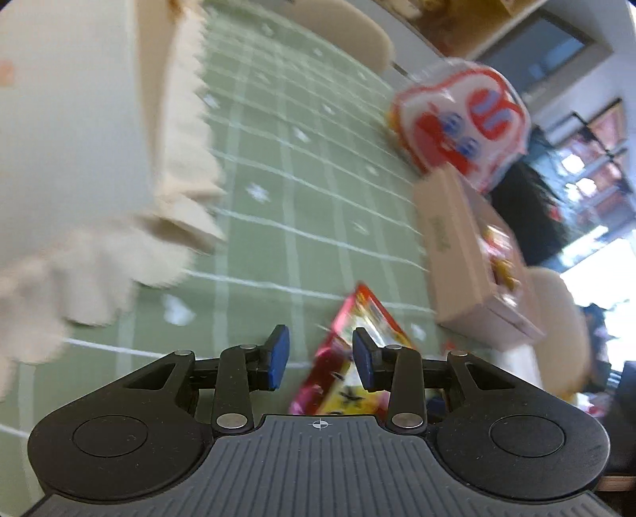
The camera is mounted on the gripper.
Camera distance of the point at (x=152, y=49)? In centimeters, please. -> 20.0
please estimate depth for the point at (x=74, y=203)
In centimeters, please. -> 9.6
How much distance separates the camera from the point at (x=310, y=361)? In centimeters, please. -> 17.2
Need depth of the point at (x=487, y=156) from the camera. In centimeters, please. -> 39.4
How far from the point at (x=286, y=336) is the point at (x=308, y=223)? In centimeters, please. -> 11.5
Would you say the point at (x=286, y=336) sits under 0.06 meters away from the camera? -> No.
